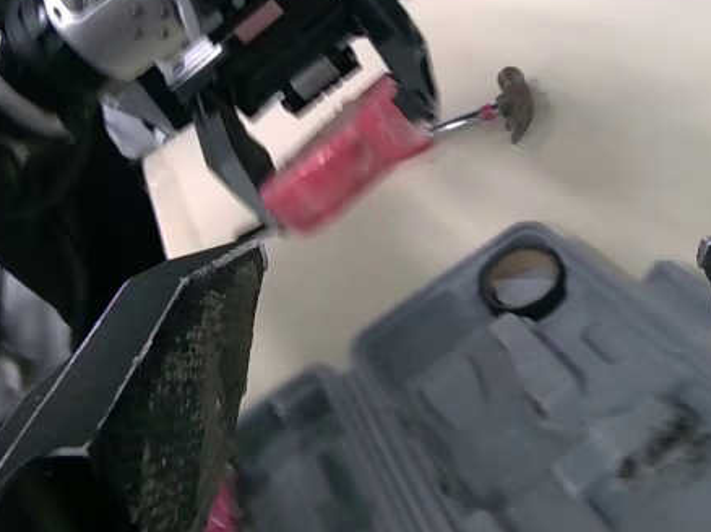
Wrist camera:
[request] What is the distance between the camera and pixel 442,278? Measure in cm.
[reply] 31.8cm
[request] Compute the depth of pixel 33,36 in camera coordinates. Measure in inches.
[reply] 12.9in
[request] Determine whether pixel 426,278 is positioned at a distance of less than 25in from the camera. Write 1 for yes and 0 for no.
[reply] 1
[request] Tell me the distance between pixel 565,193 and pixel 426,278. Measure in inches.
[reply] 3.6in
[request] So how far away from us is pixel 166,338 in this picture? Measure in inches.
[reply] 2.8in
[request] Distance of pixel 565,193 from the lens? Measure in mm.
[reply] 345mm
